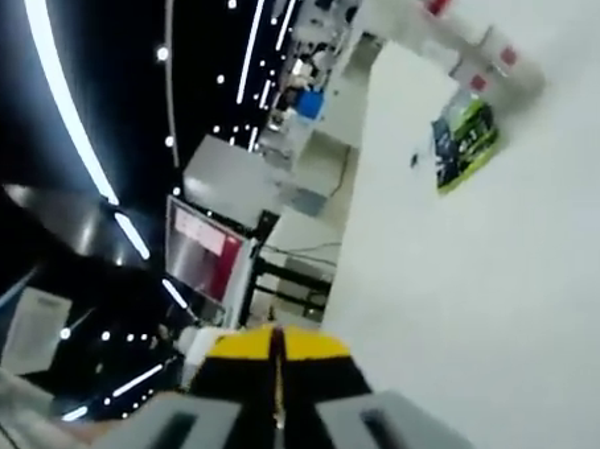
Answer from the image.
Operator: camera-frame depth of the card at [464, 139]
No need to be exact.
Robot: 28 centimetres.
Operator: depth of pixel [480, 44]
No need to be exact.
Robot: 16 centimetres.
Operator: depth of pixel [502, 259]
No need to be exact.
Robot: 18 centimetres.
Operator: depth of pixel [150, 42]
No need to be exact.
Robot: 235 centimetres.
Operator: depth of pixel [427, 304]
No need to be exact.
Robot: 26 centimetres.
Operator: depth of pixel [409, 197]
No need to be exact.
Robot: 40 centimetres.
